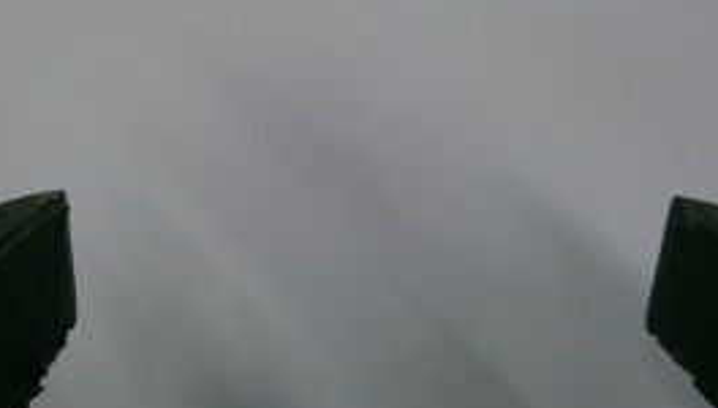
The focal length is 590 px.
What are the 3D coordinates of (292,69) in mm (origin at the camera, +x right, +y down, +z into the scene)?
(-19, -38, 165)

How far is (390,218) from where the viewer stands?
14.3 centimetres

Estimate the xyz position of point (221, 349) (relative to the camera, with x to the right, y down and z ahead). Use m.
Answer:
(-0.029, 0.031, 0.125)

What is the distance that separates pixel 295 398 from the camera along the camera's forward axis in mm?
121

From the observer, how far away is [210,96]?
0.520 feet

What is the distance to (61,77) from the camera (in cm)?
15.9

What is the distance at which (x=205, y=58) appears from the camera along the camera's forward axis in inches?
6.50

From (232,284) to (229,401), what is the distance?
0.082 feet

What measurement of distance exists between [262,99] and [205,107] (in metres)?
0.02

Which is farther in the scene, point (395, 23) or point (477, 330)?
point (395, 23)

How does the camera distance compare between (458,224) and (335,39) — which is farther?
(335,39)

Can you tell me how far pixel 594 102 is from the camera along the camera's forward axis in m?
0.17

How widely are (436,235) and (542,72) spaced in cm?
6.2

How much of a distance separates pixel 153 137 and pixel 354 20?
70 mm

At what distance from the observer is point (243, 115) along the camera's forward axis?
0.511 feet

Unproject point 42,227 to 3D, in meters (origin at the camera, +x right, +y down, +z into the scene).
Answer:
(-0.042, 0.003, 0.075)

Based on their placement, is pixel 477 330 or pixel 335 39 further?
pixel 335 39

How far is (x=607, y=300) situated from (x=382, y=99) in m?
0.07

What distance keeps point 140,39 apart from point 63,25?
0.99 inches

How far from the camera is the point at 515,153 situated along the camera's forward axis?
15.4 centimetres

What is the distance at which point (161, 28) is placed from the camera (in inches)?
6.71
